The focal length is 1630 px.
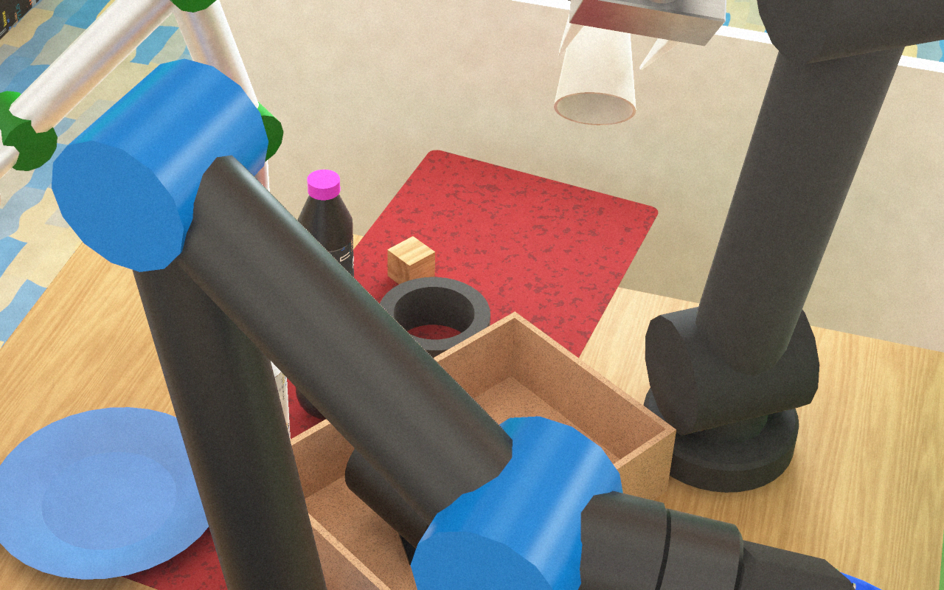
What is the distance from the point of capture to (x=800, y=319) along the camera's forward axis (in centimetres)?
138.8

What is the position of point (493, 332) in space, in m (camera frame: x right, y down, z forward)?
(0.019, 0.034, 1.472)

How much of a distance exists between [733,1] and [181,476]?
2446 mm

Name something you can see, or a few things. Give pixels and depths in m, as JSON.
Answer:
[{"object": "cup", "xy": [594, 74], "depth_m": 1.531}, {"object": "plate", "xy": [100, 495], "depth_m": 1.398}]

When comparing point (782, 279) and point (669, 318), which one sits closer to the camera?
point (782, 279)

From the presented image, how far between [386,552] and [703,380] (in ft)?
0.99

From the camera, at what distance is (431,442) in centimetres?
83.1

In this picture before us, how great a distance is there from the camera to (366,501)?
1337 millimetres

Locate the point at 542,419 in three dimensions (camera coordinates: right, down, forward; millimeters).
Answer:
(37, 65, 858)

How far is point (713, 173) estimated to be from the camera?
1820 mm

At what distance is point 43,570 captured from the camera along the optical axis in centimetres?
131.6

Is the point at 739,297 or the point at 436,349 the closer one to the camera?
the point at 739,297

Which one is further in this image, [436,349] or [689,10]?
[436,349]

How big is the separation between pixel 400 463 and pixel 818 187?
1.596 ft

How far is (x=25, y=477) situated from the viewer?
1401 millimetres

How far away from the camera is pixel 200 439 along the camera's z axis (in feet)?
3.22

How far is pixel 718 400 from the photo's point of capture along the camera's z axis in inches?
53.73

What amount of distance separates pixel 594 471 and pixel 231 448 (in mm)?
248
